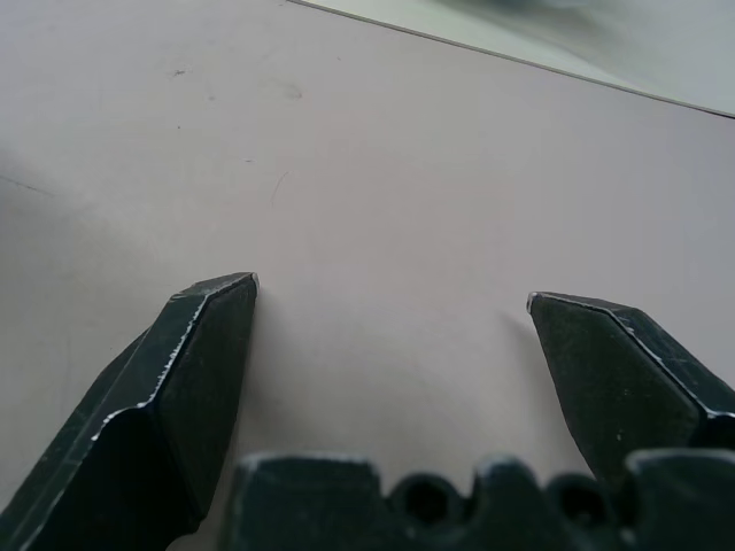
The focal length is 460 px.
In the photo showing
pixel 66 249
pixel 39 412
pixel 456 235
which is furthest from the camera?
pixel 456 235

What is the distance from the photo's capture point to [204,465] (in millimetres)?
66

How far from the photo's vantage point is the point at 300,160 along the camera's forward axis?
0.430 ft

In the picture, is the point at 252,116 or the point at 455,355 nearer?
the point at 455,355

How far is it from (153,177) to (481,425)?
0.10 m

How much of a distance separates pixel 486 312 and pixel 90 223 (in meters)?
0.10

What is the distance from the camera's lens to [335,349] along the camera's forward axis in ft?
0.33

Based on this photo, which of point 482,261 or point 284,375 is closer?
point 284,375

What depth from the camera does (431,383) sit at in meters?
0.10

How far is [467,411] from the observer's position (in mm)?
100

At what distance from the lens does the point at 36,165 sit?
0.367ft

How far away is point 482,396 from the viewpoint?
10.2 cm

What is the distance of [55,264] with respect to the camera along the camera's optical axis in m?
0.10

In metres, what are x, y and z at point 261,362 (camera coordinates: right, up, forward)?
(-0.021, -0.019, 0.096)

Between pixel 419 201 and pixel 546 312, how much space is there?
0.05 m

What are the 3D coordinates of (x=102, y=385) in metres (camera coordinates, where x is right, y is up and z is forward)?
(-0.034, -0.014, 0.059)

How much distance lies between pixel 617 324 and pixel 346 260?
64 millimetres

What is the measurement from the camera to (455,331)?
4.36 inches

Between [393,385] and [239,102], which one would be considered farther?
[239,102]

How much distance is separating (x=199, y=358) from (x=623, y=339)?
0.214 ft

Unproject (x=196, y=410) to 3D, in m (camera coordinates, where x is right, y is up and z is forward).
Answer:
(-0.024, -0.020, 0.065)

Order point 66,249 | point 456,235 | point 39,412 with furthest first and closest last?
point 456,235 → point 66,249 → point 39,412

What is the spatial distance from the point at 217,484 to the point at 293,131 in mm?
101
